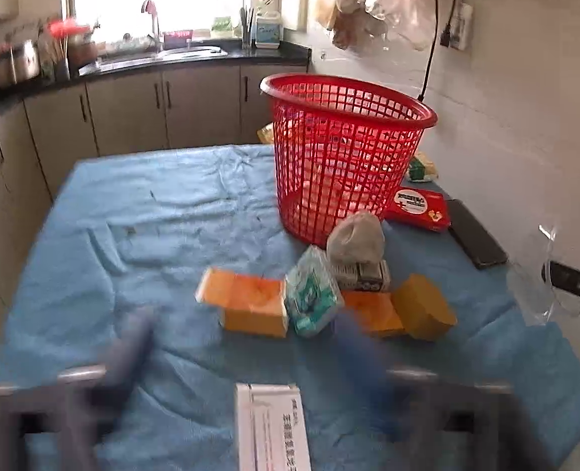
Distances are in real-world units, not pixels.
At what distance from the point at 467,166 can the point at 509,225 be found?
0.173 m

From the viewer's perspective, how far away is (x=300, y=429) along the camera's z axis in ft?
0.681

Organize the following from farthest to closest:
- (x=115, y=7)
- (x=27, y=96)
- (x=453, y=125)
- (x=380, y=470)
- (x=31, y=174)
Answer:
1. (x=115, y=7)
2. (x=31, y=174)
3. (x=27, y=96)
4. (x=453, y=125)
5. (x=380, y=470)

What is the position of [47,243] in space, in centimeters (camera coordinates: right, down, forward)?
(-32.4, 1.2, 32.1)

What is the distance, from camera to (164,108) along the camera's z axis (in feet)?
4.135

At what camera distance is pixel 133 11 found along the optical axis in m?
1.310

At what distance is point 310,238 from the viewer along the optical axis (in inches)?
15.01

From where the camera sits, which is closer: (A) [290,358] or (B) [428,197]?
(A) [290,358]

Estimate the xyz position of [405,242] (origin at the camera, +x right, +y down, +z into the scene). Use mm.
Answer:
(165, 10, 418)

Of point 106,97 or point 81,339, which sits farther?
point 106,97

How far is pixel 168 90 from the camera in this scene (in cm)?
121.4

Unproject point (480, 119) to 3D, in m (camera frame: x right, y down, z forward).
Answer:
(0.434, -0.250, 0.556)

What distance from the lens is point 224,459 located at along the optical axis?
0.603 ft

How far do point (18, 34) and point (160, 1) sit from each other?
3.092 feet

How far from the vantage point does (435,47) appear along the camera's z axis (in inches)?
24.05

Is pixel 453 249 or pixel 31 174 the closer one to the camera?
pixel 453 249

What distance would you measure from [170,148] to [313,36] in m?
0.887

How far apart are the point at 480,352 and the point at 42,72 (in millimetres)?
1870

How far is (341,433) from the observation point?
21.2cm

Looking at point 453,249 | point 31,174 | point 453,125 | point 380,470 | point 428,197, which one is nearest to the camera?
point 380,470

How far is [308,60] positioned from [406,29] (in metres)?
0.835

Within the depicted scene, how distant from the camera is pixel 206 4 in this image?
1.438 metres

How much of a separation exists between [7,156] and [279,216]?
1271 millimetres
